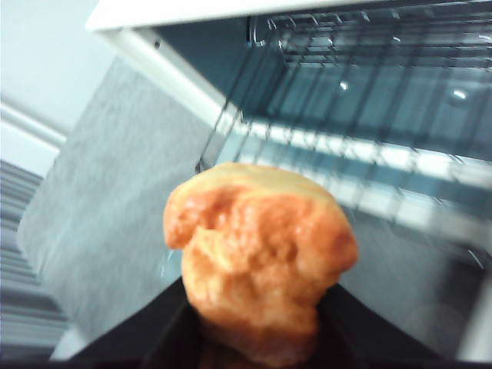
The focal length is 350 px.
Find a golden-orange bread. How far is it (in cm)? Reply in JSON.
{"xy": [265, 238], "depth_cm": 7.9}
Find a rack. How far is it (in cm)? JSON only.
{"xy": [377, 109], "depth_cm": 30.3}
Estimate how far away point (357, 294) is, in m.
0.270
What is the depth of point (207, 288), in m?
0.080
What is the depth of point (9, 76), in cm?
115.2
